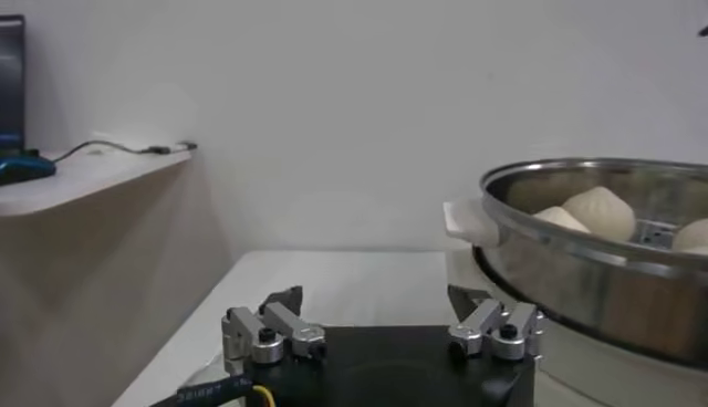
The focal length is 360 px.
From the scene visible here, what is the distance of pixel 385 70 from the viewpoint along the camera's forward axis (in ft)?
2.040

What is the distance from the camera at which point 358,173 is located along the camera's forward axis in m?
0.684

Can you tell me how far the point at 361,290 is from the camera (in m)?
0.590

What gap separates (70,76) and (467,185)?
2.543ft

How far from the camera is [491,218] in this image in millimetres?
320

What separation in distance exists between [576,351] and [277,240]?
58.3 cm

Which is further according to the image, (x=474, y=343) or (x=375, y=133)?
(x=375, y=133)

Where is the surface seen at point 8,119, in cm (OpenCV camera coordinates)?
(-65.9, -16.4, 68.0)

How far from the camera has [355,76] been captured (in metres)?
0.630

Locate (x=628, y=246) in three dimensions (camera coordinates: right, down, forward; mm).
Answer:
(165, 24, 219)

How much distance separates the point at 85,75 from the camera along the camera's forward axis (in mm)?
678

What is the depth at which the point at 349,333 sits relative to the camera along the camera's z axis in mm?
171

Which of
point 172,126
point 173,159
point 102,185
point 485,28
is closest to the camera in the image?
point 102,185

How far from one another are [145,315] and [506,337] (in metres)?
0.906

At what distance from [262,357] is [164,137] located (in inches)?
26.56

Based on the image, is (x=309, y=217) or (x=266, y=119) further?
(x=309, y=217)

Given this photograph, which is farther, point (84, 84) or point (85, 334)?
point (85, 334)

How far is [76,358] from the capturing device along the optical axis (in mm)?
905

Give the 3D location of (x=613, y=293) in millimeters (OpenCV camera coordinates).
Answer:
(165, 56, 232)

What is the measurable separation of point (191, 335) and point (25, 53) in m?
0.636

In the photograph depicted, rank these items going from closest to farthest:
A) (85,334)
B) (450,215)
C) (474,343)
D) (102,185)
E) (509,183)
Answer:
(474,343), (450,215), (509,183), (102,185), (85,334)

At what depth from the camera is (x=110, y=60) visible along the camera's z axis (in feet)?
2.176

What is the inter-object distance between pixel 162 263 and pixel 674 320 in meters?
0.844
